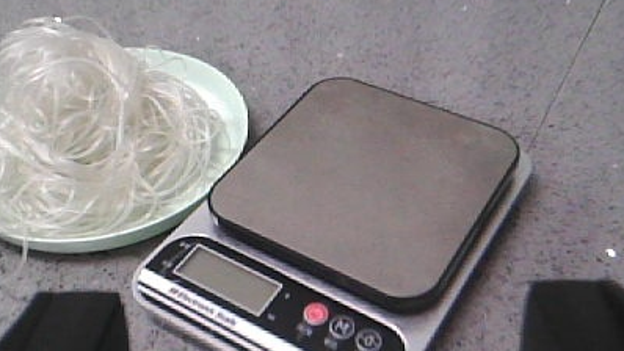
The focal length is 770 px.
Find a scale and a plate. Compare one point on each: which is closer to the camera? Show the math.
Scale: at (320, 268), depth: about 38.5 cm
Plate: at (212, 86), depth: about 52.5 cm
Comparison: 38.5 < 52.5
Answer: scale
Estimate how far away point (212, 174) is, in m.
0.454
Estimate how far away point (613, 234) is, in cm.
44.0
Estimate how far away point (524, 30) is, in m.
0.601
